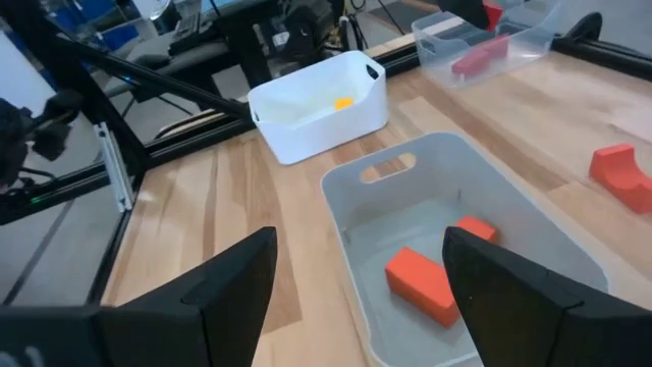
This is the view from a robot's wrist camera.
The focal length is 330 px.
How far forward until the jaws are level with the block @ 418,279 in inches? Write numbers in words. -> Five inches
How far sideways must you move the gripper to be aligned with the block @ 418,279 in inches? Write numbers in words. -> Two inches right
